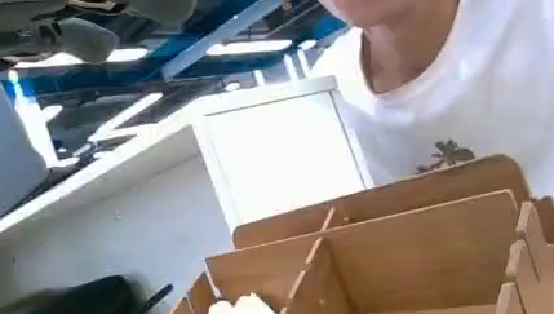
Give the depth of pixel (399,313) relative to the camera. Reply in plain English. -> From where the picture was taken, pixel (399,313) is about 273 millimeters away.
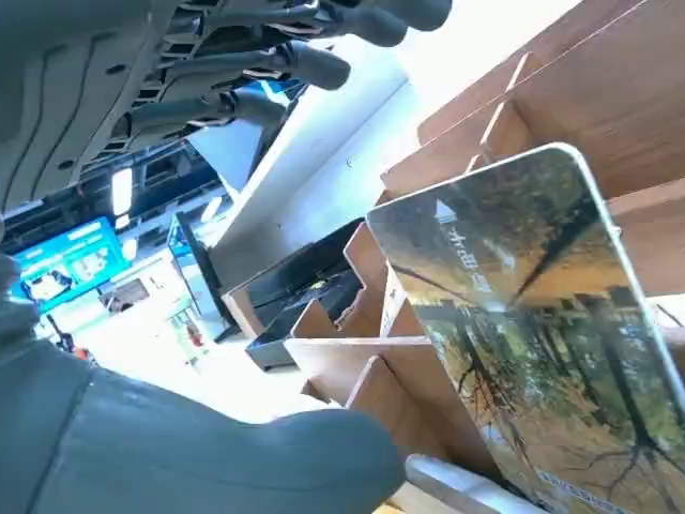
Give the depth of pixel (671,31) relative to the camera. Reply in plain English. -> From where the picture was taken, pixel (671,31) is about 117 millimeters away.
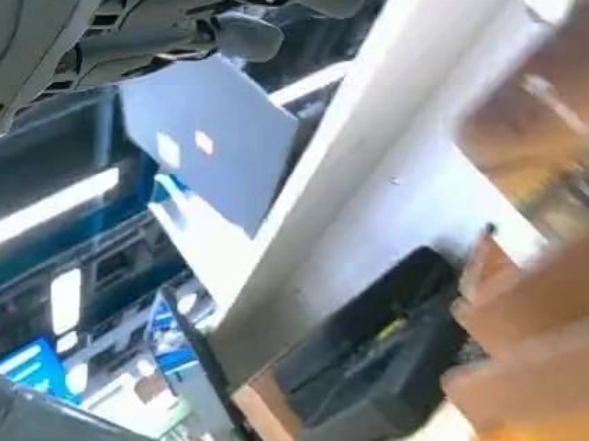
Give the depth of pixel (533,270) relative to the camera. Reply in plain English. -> From where the picture was taken, pixel (533,270) is about 136 millimeters away.
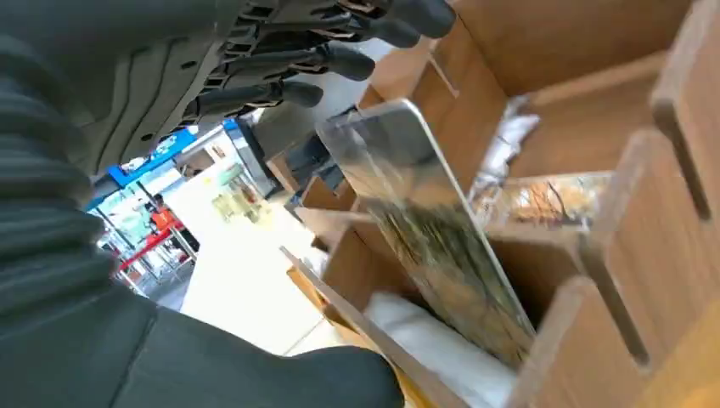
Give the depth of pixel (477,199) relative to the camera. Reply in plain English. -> From where the picture was taken, pixel (477,199) is about 148 millimeters away.
